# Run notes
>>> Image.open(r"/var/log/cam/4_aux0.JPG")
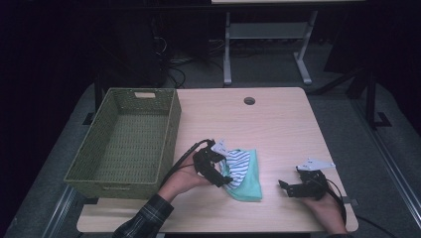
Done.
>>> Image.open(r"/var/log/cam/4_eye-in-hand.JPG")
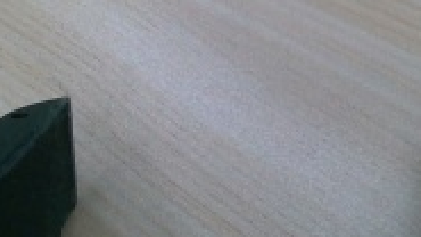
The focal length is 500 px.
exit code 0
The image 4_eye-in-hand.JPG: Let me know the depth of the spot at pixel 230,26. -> 4.8 in
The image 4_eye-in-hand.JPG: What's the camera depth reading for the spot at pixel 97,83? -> 4.6 in
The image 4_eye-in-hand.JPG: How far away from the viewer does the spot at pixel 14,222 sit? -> 2.7 in
